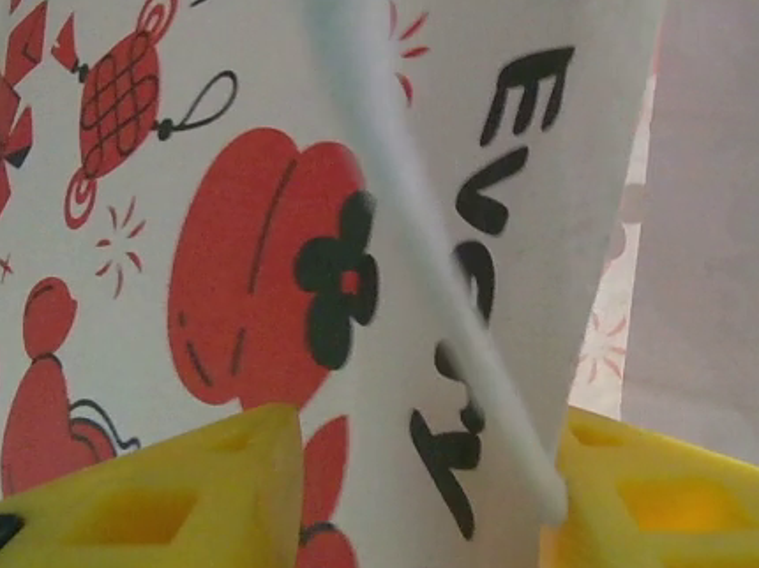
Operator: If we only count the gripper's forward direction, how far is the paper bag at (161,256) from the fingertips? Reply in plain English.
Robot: Roughly 5.6 cm.
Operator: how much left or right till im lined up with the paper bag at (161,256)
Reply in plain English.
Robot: Around 5.2 cm to the left.
